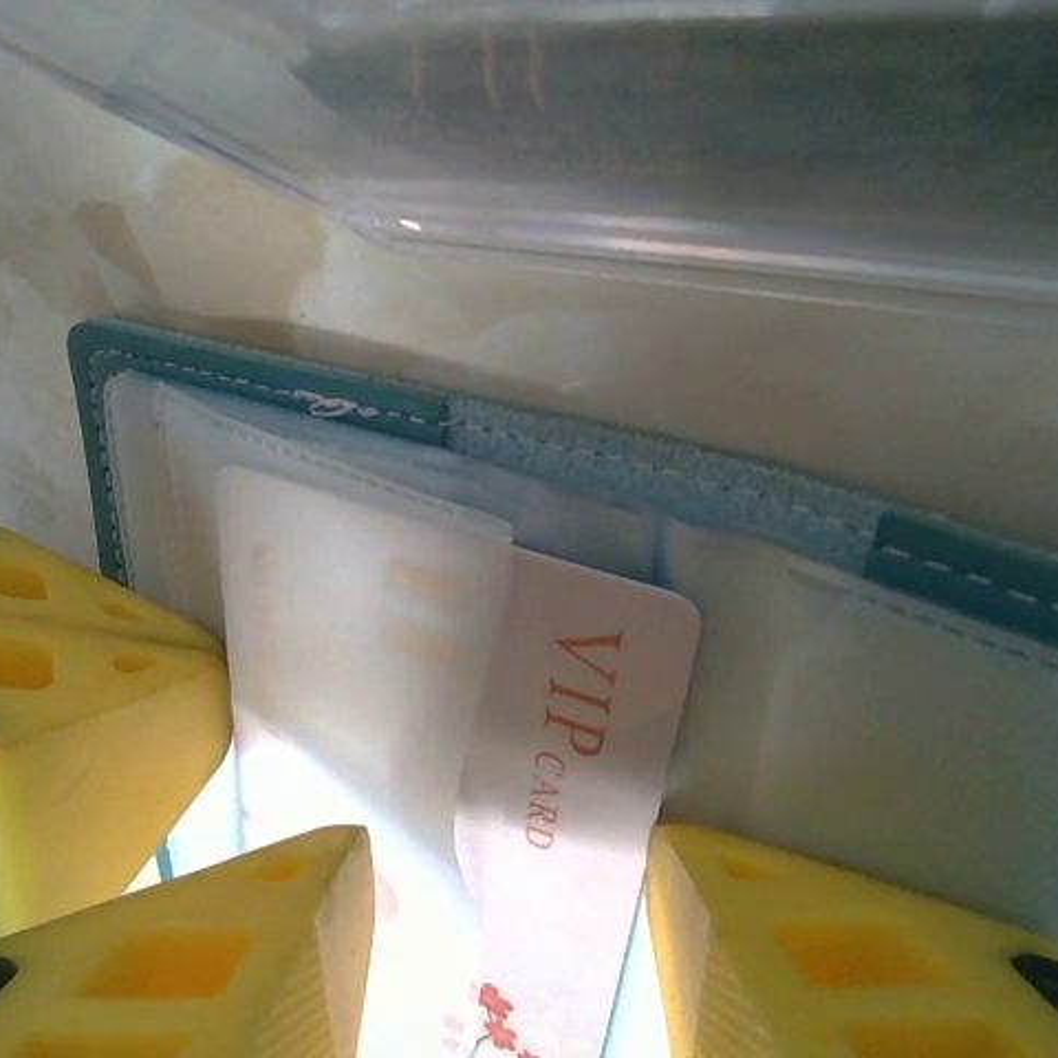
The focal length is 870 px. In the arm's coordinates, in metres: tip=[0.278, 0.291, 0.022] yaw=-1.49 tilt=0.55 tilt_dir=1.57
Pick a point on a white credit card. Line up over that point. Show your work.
White credit card: pixel (576, 728)
Spot straight below the gripper: (534, 842)
Offset right in the image ≈ 0.004 m
Offset up in the image ≈ 0.016 m
Image right, in the arm's axes = (cos(yaw), sin(yaw)) = (cos(-1.49), sin(-1.49)) = (0.081, -0.997)
Image up, in the arm's axes = (-sin(yaw), cos(yaw)) = (0.997, 0.081)
Move = offset right × image right + offset up × image up = 0.004 × (0.081, -0.997) + 0.016 × (0.997, 0.081) = (0.016, -0.003) m
Target = tip + move = (0.278, 0.291) + (0.016, -0.003) = (0.294, 0.288) m
Distance to move = √(0.016² + (-0.003)²) = 0.016 m
Lined up before moving (within 0.02 m)? 0.016 < 0.02, so yes
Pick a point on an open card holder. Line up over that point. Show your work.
Open card holder: pixel (686, 474)
Spot straight below the gripper: (534, 842)
Offset right in the image ≈ 0.013 m
Offset up in the image ≈ 0.043 m
Image right, in the arm's axes = (cos(yaw), sin(yaw)) = (cos(-1.49), sin(-1.49)) = (0.081, -0.997)
Image up, in the arm's axes = (-sin(yaw), cos(yaw)) = (0.997, 0.081)
Move = offset right × image right + offset up × image up = 0.013 × (0.081, -0.997) + 0.043 × (0.997, 0.081) = (0.044, -0.009) m
Target = tip + move = (0.278, 0.291) + (0.044, -0.009) = (0.322, 0.282) m
Distance to move = √(0.044² + (-0.009)²) = 0.045 m
Lined up before moving (within 0.02 m)? 0.045 ≥ 0.02, so no
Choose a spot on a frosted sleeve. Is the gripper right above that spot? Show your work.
Frosted sleeve: pixel (333, 598)
Spot straight below the gripper: (534, 842)
Offset right in the image ≈ -0.026 m
Offset up in the image ≈ 0.023 m
Image right, in the arm's axes = (cos(yaw), sin(yaw)) = (cos(-1.49), sin(-1.49)) = (0.081, -0.997)
Image up, in the arm's axes = (-sin(yaw), cos(yaw)) = (0.997, 0.081)
Move = offset right × image right + offset up × image up = -0.026 × (0.081, -0.997) + 0.023 × (0.997, 0.081) = (0.021, 0.028) m
Target = tip + move = (0.278, 0.291) + (0.021, 0.028) = (0.299, 0.319) m
Distance to move = √(0.021² + 0.028²) = 0.035 m
Lined up (within 0.02 m)? 0.035 ≥ 0.02, so no
